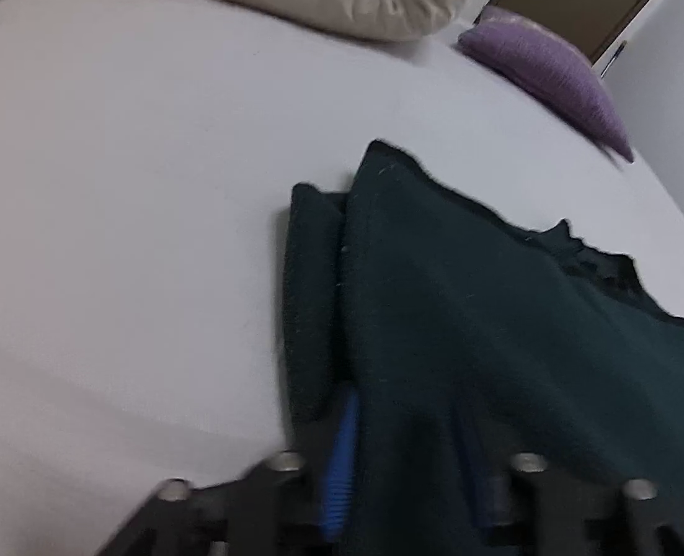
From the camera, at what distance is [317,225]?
0.157 m

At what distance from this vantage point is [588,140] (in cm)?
57.0

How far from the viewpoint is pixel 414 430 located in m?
0.120

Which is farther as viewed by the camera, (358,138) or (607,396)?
(358,138)

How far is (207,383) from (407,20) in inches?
14.86

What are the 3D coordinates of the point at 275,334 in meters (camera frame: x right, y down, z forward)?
(-0.026, 0.021, 0.141)

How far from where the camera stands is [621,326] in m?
0.214

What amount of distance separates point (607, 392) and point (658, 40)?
2.647 meters

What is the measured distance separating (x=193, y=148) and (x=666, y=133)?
219.5 cm

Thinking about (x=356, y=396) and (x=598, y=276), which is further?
(x=598, y=276)

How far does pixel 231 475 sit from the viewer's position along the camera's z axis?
0.347 ft

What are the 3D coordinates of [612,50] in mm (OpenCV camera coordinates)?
(1761, -1610, 1768)

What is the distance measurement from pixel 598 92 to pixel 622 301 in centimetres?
51.6

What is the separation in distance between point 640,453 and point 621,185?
51.4 centimetres

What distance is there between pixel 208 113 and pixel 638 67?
262.8 centimetres

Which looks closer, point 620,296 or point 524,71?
point 620,296

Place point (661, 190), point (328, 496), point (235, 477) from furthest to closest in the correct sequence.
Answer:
point (661, 190), point (235, 477), point (328, 496)

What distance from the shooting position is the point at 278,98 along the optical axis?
0.782ft

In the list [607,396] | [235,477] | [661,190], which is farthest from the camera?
[661,190]

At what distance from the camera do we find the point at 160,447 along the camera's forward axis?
102 millimetres

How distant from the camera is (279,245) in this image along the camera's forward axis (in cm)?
16.6

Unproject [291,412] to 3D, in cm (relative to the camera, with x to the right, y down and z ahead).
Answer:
(-1.8, 4.6, 12.5)

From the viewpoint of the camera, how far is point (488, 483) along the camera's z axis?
0.068m
